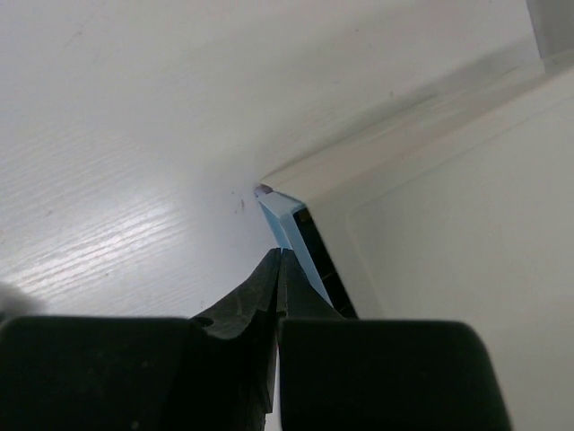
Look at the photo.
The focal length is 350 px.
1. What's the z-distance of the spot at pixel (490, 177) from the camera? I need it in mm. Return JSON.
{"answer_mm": 133}
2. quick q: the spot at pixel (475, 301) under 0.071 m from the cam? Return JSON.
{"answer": false}
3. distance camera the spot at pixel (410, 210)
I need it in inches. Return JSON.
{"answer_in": 5.0}
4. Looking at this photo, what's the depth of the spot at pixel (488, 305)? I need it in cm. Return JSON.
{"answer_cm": 14.0}
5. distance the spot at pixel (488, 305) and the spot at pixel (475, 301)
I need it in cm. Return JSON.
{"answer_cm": 0.6}
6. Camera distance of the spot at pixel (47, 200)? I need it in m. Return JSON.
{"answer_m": 0.244}
